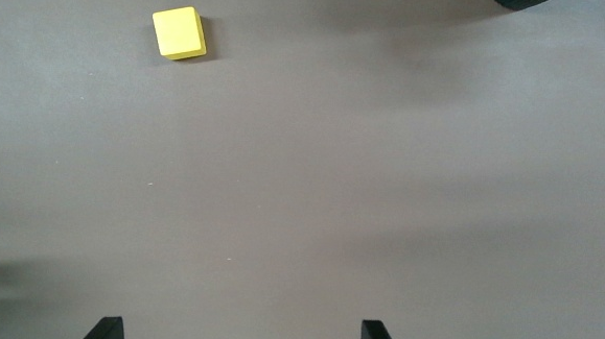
Query: Before I pick it up, is the block wider than 3.8 cm? (yes/no)
Result: Yes
